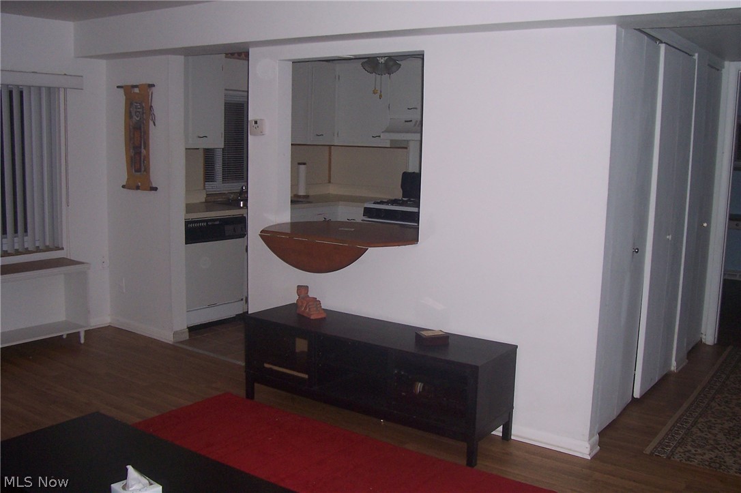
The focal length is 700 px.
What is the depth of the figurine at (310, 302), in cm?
390.4
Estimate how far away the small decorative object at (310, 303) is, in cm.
390.4
